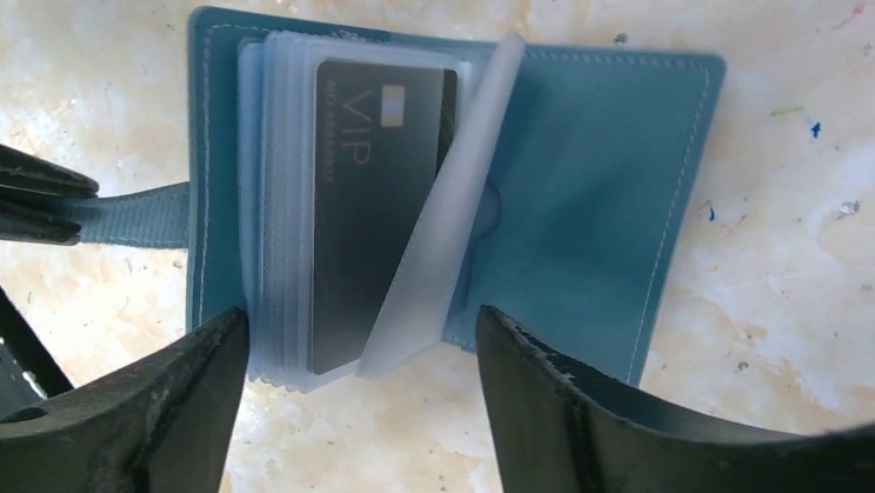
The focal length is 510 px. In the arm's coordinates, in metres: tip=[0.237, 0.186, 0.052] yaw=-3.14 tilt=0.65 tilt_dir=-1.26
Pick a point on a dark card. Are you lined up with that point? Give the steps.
Dark card: at (385, 115)
Going straight down, the gripper lands at: (363, 316)
Gap right in the picture ≈ 0.005 m
Gap up in the picture ≈ 0.057 m
Picture right, in the arm's axes = (cos(yaw), sin(yaw)) = (cos(-3.14), sin(-3.14)) = (-1.000, -0.002)
Picture up, in the arm's axes = (-sin(yaw), cos(yaw)) = (0.002, -1.000)
Move = gap right × picture right + gap up × picture up = 0.005 × (-1.000, -0.002) + 0.057 × (0.002, -1.000) = (-0.005, -0.057) m
New position = tip + move = (0.237, 0.186) + (-0.005, -0.057) = (0.232, 0.129) m
Length of the move = √((-0.005)² + (-0.057)²) = 0.057 m
Lined up (within 0.02 m)? 0.057 ≥ 0.02, so no
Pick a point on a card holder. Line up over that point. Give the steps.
Card holder: at (609, 110)
Going straight down, the gripper lands at: (363, 316)
Gap right in the picture ≈ 0.068 m
Gap up in the picture ≈ 0.059 m
Picture right, in the arm's axes = (cos(yaw), sin(yaw)) = (cos(-3.14), sin(-3.14)) = (-1.000, -0.002)
Picture up, in the arm's axes = (-sin(yaw), cos(yaw)) = (0.002, -1.000)
Move = gap right × picture right + gap up × picture up = 0.068 × (-1.000, -0.002) + 0.059 × (0.002, -1.000) = (-0.068, -0.059) m
New position = tip + move = (0.237, 0.186) + (-0.068, -0.059) = (0.169, 0.127) m
Length of the move = √((-0.068)² + (-0.059)²) = 0.090 m
Lined up before moving (within 0.02 m)? 0.090 ≥ 0.02, so no
